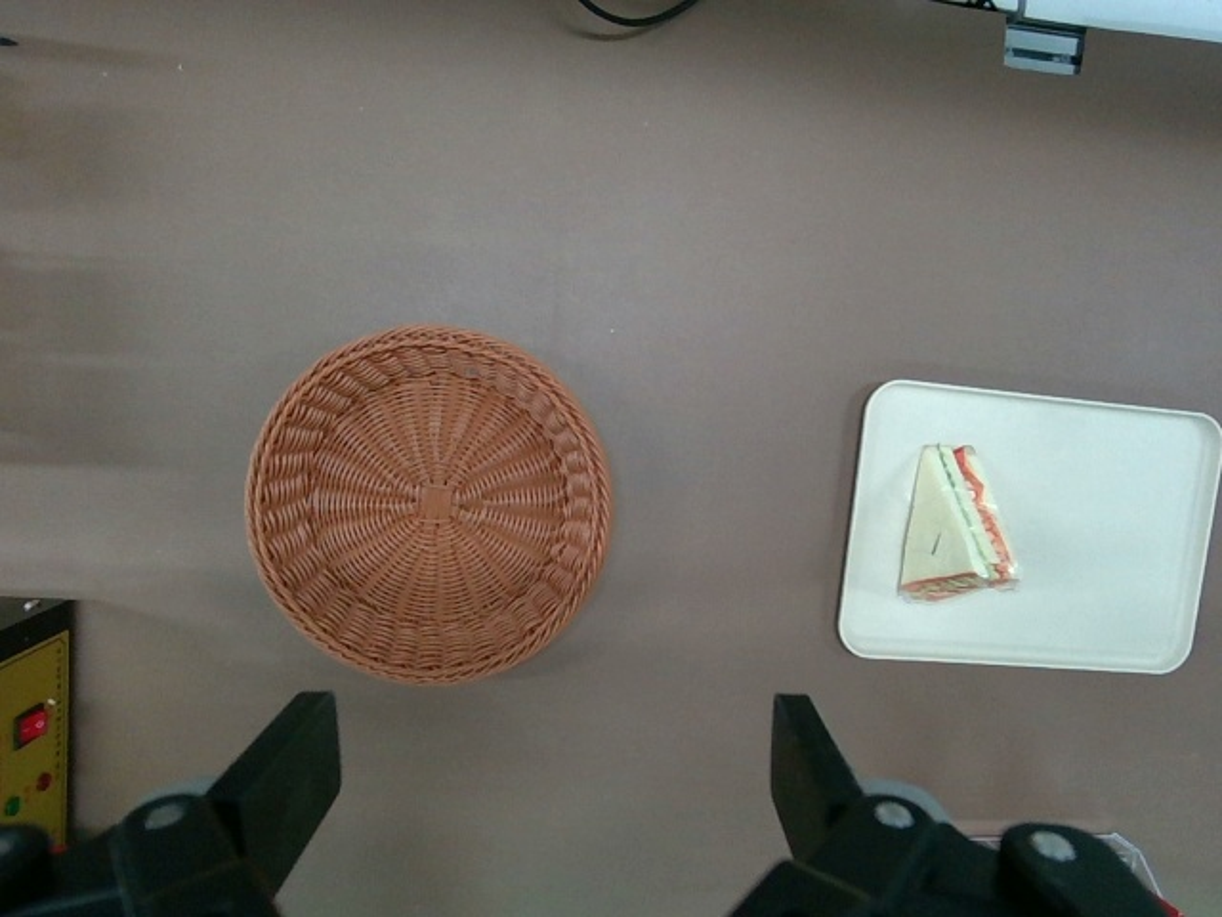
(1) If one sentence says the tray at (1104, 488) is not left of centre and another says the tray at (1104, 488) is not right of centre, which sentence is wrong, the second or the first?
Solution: the second
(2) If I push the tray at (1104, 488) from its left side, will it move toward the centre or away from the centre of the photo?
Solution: away from the centre
